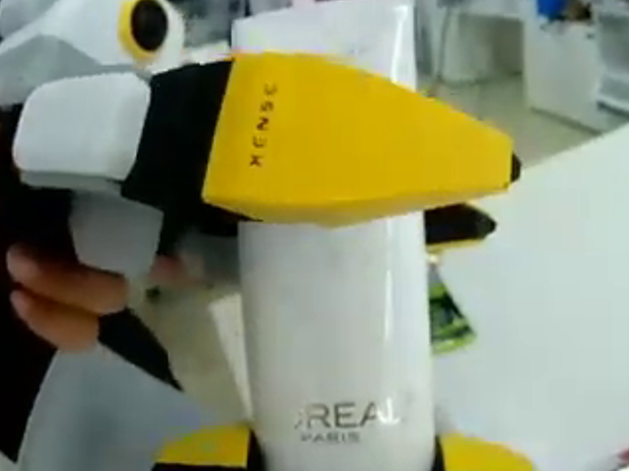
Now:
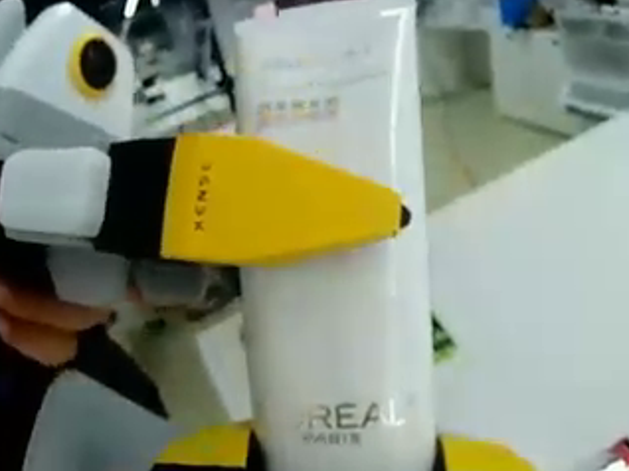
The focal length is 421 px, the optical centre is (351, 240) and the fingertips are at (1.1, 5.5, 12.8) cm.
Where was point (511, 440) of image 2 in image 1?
[512, 441]
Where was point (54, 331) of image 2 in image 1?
[76, 311]
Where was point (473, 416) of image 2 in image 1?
[483, 415]
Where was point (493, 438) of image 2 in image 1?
[495, 439]
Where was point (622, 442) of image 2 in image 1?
out of view
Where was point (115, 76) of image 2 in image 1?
[166, 37]
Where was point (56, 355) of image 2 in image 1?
[75, 338]
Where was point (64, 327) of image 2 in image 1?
[86, 308]
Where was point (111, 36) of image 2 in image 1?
out of view
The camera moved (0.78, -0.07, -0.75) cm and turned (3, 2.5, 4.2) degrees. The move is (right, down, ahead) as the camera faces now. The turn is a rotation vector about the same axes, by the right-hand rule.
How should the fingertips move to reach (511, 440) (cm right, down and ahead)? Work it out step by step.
Same point in image 1: (512, 441)
Lens distortion: too large to triangulate
Depth ≈ 32.0 cm
Right of the camera ≈ 14.0 cm
Down from the camera ≈ 17.5 cm
From the fingertips = (right, down, depth) - fingertips = (14.0, 17.5, 32.0) - (1.1, 5.5, 12.8) = (12.9, 12.0, 19.2) cm
Between the fingers? no
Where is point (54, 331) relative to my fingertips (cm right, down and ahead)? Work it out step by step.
Same point in image 1: (76, 311)
Lens distortion: too large to triangulate
Depth ≈ 13.4 cm
Right of the camera ≈ -11.8 cm
Down from the camera ≈ 3.6 cm
From the fingertips = (right, down, depth) - fingertips = (-11.8, 3.6, 13.4) - (1.1, 5.5, 12.8) = (-12.9, -1.9, 0.6) cm
Between the fingers? no
